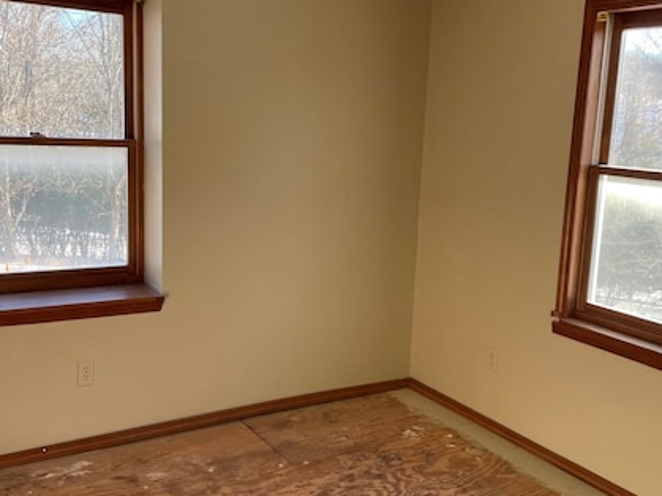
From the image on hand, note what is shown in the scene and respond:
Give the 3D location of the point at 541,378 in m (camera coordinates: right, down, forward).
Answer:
(0.97, 0.60, 3.31)

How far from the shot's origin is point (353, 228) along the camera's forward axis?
12.5ft

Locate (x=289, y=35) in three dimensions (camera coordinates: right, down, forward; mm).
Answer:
(-194, -1006, 3438)

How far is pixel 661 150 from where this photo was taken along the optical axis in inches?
111

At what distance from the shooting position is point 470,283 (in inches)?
145

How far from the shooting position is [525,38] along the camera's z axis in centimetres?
327

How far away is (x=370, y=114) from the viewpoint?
374 cm

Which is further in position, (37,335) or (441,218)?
(441,218)

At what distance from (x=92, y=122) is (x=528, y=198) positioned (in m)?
1.99

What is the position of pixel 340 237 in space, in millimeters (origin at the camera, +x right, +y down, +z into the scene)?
(50, -54, 3787)

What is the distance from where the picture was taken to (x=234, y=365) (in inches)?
141

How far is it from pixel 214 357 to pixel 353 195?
109cm

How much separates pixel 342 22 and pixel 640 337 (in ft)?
6.60

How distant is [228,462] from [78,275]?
42.5 inches

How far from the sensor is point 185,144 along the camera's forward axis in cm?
325

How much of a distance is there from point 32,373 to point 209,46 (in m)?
1.60

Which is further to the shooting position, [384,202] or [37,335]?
[384,202]

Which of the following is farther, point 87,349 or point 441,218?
point 441,218

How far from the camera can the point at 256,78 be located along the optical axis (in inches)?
133

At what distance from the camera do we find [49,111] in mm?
3116

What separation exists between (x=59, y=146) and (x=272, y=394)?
158 centimetres
